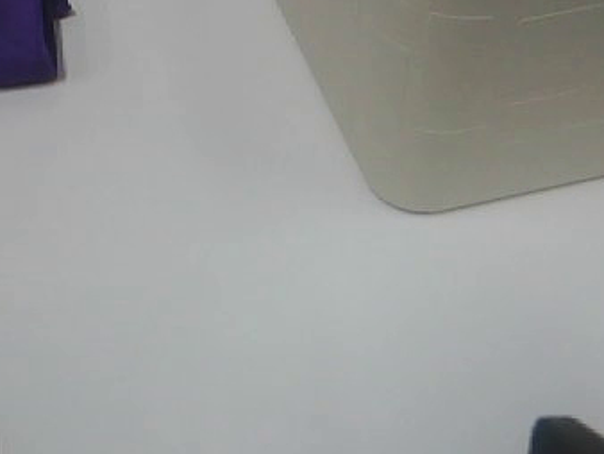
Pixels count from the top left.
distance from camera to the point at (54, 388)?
roughly 387 millimetres
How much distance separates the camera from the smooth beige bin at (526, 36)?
roughly 378 millimetres
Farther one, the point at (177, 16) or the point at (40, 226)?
the point at (177, 16)
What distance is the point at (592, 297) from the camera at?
roughly 432 millimetres
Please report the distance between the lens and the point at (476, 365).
roughly 403 millimetres
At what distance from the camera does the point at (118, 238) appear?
roughly 445 millimetres
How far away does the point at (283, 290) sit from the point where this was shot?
roughly 427 millimetres
